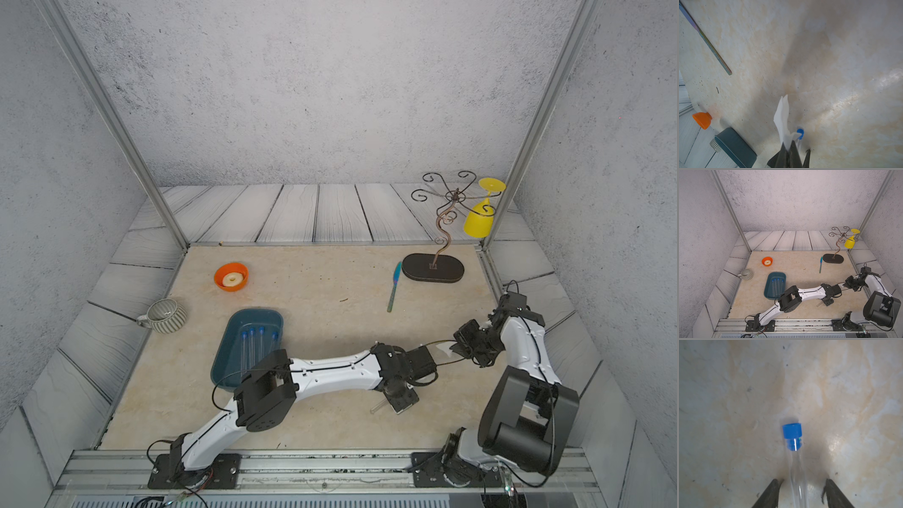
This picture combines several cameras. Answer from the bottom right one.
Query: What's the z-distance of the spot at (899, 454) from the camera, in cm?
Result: about 7.7 centimetres
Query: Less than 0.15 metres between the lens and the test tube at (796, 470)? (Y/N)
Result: Y
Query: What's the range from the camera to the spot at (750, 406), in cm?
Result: about 8.6 centimetres
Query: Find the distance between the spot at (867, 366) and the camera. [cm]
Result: about 7.3 centimetres
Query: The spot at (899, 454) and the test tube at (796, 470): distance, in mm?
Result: about 98 millimetres
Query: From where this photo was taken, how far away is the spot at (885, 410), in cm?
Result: about 7.5 centimetres
